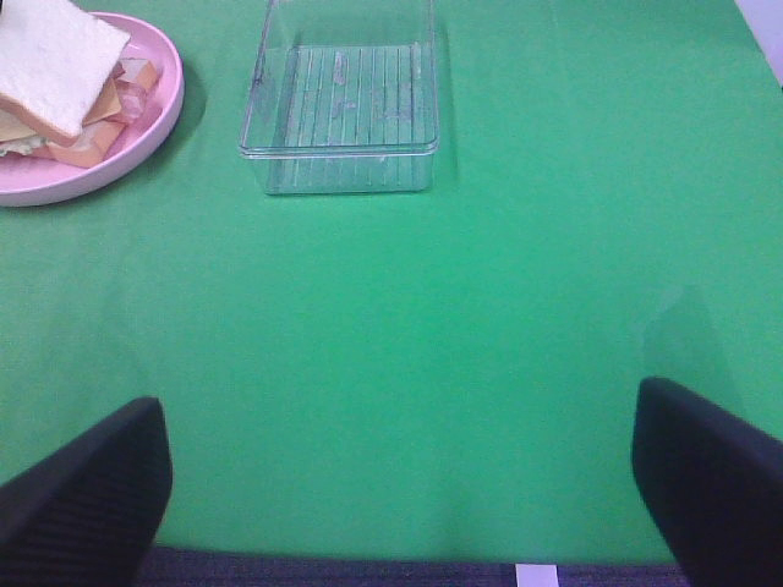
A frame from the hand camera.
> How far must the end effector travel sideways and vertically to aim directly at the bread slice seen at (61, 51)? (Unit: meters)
0.229 m left and 0.061 m up should do it.
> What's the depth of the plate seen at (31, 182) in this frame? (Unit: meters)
Its depth is about 0.446 m.
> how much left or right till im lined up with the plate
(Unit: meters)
0.253 m left, approximately.
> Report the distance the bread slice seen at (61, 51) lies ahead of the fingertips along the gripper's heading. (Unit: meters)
About 0.373 m, forward only.
